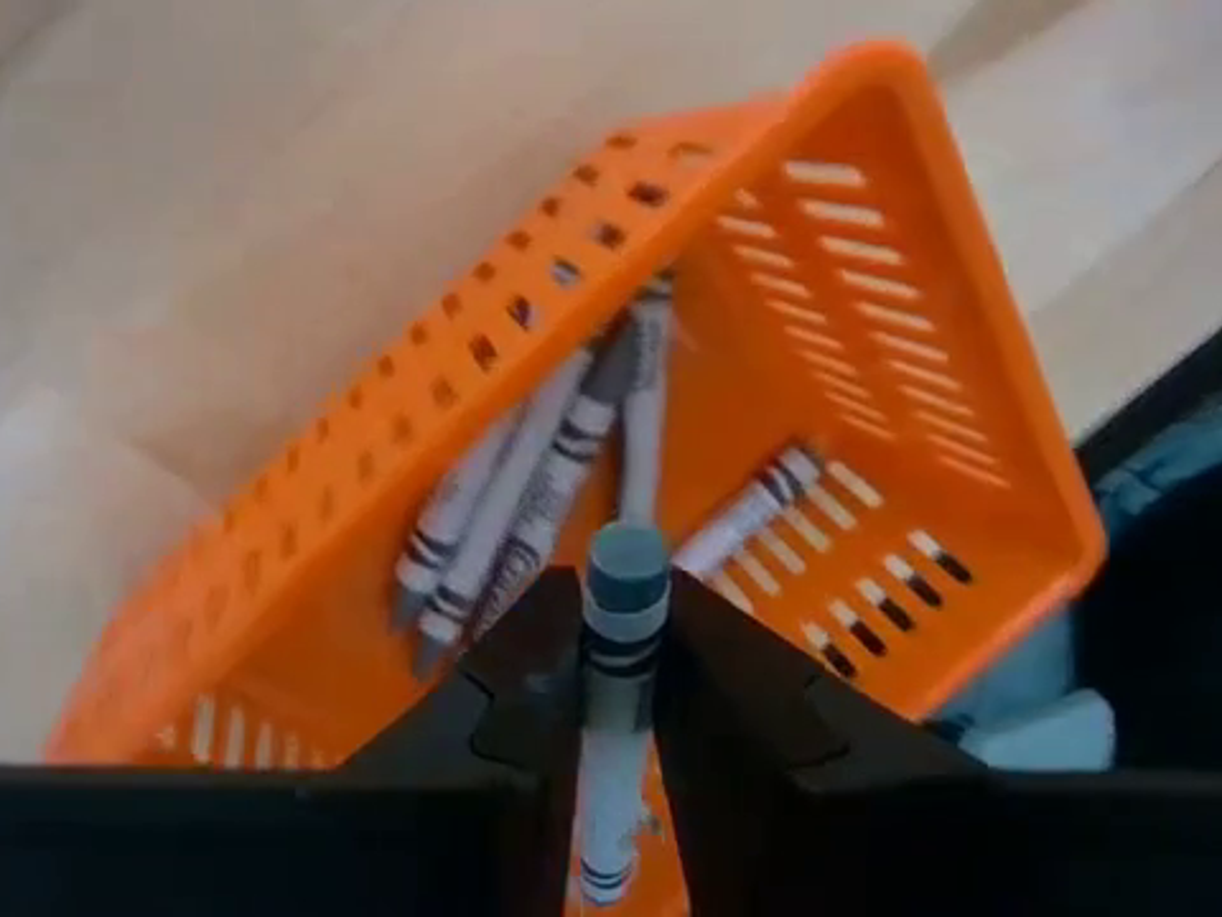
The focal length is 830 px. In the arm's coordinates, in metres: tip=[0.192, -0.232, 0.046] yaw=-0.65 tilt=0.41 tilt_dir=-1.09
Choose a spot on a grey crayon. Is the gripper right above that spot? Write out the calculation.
Grey crayon: at (594, 411)
Where the gripper would land: (503, 446)
Offset right in the picture ≈ 0.016 m
Offset up in the picture ≈ 0.005 m
Picture right, in the arm's axes = (cos(yaw), sin(yaw)) = (cos(-0.65), sin(-0.65)) = (0.796, -0.605)
Picture up, in the arm's axes = (-sin(yaw), cos(yaw)) = (0.605, 0.796)
Move = offset right · picture right + offset up · picture up = 0.016 · (0.796, -0.605) + 0.005 · (0.605, 0.796) = (0.016, -0.006) m
Target = tip + move = (0.192, -0.232) + (0.016, -0.006) = (0.208, -0.238) m
Distance to move = √(0.016² + (-0.006)²) = 0.017 m
Lined up (within 0.02 m)? 0.017 < 0.02, so yes
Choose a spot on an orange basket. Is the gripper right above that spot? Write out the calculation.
Orange basket: at (854, 352)
Where the gripper would land: (503, 446)
Offset right in the picture ≈ 0.058 m
Offset up in the picture ≈ 0.016 m
Picture right, in the arm's axes = (cos(yaw), sin(yaw)) = (cos(-0.65), sin(-0.65)) = (0.796, -0.605)
Picture up, in the arm's axes = (-sin(yaw), cos(yaw)) = (0.605, 0.796)
Move = offset right · picture right + offset up · picture up = 0.058 · (0.796, -0.605) + 0.016 · (0.605, 0.796) = (0.056, -0.022) m
Target = tip + move = (0.192, -0.232) + (0.056, -0.022) = (0.248, -0.254) m
Distance to move = √(0.056² + (-0.022)²) = 0.060 m
Lined up (within 0.02 m)? 0.060 ≥ 0.02, so no
